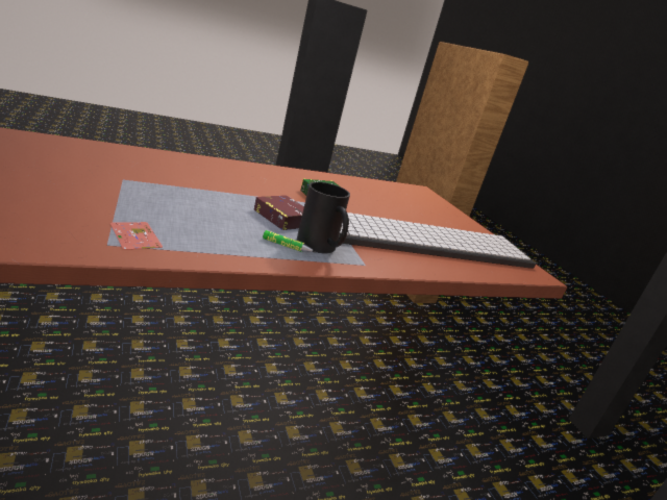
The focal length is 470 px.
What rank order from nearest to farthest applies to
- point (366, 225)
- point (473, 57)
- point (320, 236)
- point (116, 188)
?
1. point (320, 236)
2. point (116, 188)
3. point (366, 225)
4. point (473, 57)

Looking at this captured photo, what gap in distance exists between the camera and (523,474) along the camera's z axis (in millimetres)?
1623

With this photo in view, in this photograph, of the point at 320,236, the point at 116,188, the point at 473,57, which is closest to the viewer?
the point at 320,236

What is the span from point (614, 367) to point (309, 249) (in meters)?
1.564

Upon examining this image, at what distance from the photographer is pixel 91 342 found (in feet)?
5.556

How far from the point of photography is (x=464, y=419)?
5.924ft

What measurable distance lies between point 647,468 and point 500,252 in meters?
1.456

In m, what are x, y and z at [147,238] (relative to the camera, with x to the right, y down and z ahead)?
(-0.273, -0.018, 0.695)

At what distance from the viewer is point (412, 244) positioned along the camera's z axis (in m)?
0.897

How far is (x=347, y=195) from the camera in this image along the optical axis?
0.794 m

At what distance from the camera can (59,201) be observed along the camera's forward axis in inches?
28.95

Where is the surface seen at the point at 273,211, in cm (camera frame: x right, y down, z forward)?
(-10.8, -6.8, 85.3)

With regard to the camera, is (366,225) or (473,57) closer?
(366,225)

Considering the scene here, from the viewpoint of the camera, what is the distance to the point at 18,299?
5.924ft

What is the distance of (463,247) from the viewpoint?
94.2cm

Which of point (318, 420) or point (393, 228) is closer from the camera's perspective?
point (393, 228)

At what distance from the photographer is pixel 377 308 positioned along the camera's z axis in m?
2.407

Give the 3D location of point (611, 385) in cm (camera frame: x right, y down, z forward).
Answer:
(105.3, 51.6, 179.9)

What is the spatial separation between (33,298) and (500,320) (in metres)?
2.236

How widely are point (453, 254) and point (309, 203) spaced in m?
0.320

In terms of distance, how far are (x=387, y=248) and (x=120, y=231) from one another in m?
0.451

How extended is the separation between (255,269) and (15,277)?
0.970 ft

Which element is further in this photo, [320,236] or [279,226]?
[279,226]
